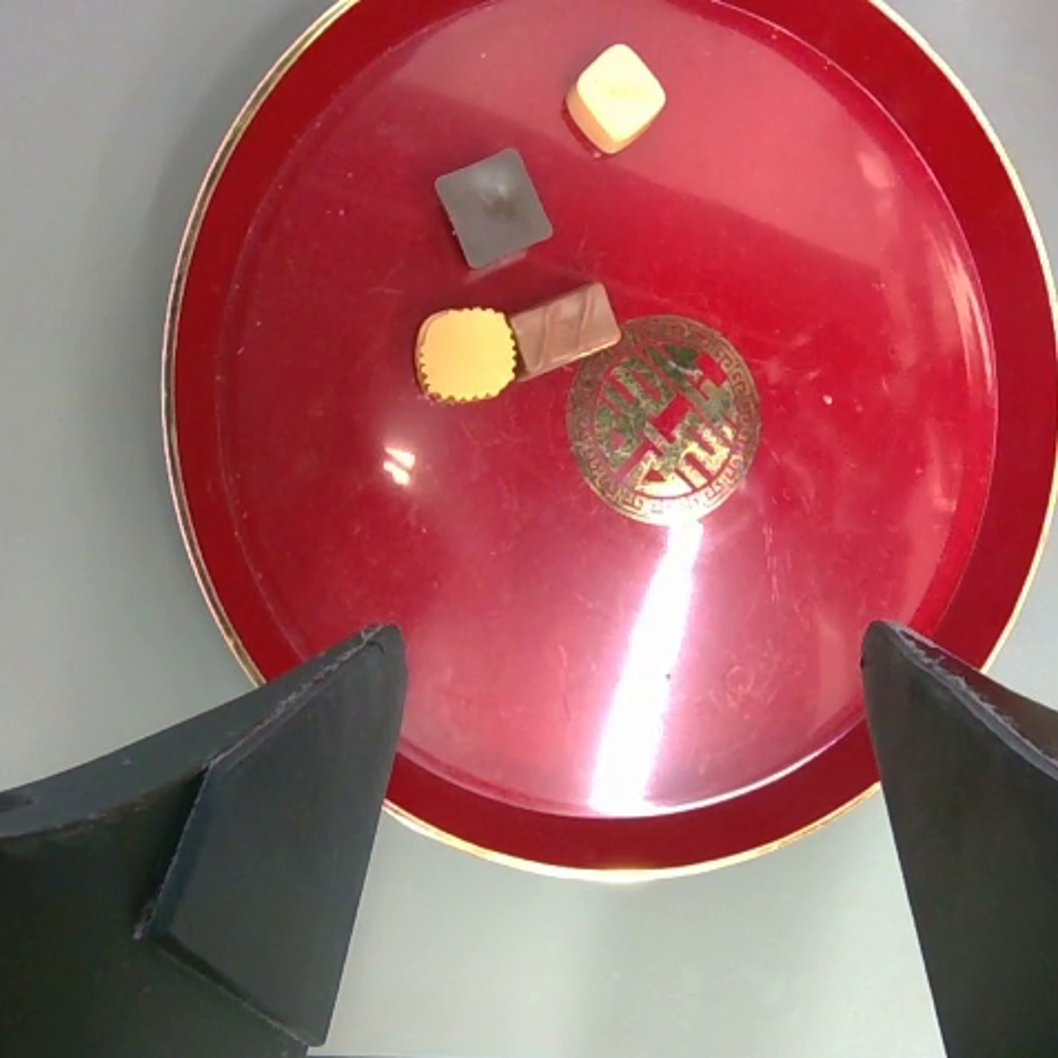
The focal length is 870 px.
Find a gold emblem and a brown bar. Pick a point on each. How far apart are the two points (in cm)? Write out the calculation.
Gold emblem: pixel (662, 420), depth ≈ 29.3 cm
Brown bar: pixel (573, 327), depth ≈ 26.5 cm
Offset in the image plane ≈ 3.8 cm
Depth offset = 29.3 - 26.5 = 2.8 cm
Total distance = √(offset in the image plane² + depth offset²) = √(3.8² + 2.8²) = 4.7 cm
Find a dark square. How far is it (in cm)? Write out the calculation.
Pixel: (489, 198)
Opposite edges: (475, 164), (513, 254)
Apparent span = √((513 - 475)² + (254 - 164)²) = 98 px
True span ≈ 2.7 cm
Depth = focal length · true span / apparent span = 870 · 2.7 / 98 = 24.0 cm
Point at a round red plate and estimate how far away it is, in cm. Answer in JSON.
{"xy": [832, 382], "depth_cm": 31.4}
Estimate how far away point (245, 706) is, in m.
0.105
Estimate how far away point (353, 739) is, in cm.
12.4
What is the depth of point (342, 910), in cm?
11.9
